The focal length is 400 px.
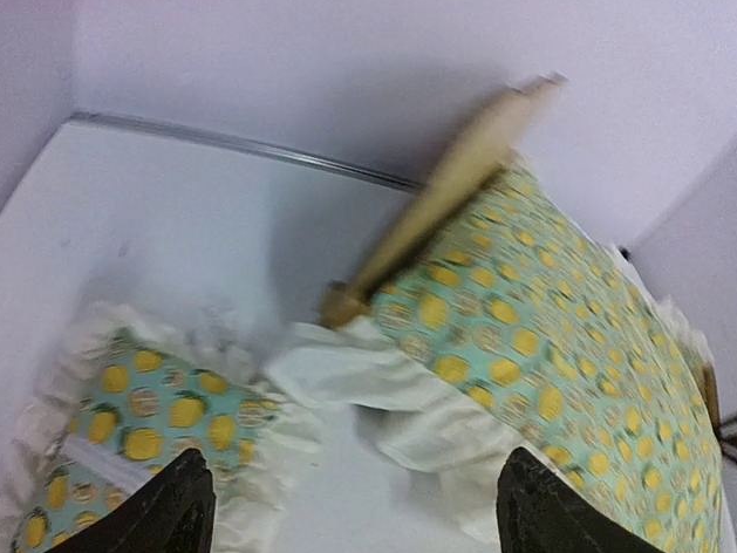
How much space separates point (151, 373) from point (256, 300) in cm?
14.2

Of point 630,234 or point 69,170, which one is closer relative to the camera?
point 69,170

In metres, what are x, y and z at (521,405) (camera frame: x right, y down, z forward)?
(0.103, 0.087, 0.246)

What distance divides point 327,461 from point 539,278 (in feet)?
0.790

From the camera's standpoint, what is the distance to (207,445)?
21.9cm

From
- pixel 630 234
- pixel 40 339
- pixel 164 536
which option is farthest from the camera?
pixel 630 234

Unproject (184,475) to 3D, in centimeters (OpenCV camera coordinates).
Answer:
(-4.2, 4.6, 7.9)

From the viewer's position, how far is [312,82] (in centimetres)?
47.3

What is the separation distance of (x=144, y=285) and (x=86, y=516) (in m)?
0.212

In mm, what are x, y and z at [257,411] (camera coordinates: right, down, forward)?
(-76, 93, 258)

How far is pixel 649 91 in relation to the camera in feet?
1.656

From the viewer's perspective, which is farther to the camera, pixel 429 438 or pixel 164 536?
pixel 429 438

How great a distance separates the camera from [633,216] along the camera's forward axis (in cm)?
74.9

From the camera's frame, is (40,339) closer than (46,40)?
Yes

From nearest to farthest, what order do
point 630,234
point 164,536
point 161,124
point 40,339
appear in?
point 164,536 < point 40,339 < point 161,124 < point 630,234

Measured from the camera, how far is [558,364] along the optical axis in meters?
0.264

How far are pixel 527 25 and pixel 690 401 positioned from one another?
0.496 metres

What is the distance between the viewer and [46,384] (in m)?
0.229

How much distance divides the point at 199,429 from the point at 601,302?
1.322ft

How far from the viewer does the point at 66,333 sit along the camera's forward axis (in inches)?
10.31

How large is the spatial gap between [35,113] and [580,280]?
674 millimetres

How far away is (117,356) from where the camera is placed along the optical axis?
230mm

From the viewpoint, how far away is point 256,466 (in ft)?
0.778
